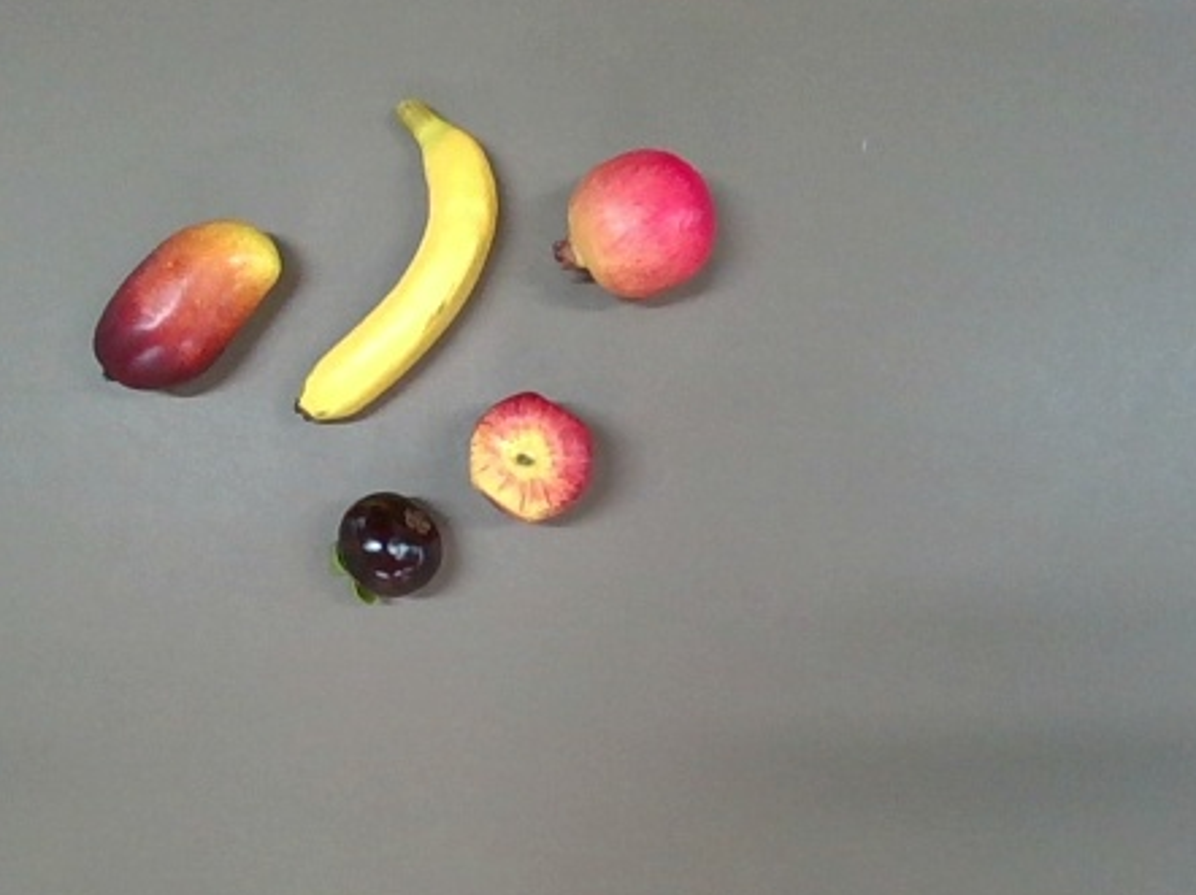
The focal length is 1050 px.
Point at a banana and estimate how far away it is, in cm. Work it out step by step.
Position in the image: (418, 271)
Edges: (366, 410), (461, 128)
Apparent size = √((461 − 366)² + (410 − 128)²) = 298 px
Physical size ≈ 16.6 cm
Depth = focal length × physical size / apparent size = 1050 × 16.6 / 298 = 58.5 cm
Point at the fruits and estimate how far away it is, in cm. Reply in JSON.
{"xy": [388, 544], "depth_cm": 58.6}
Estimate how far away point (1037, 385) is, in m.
0.591
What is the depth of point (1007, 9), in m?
0.573
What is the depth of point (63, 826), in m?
0.682
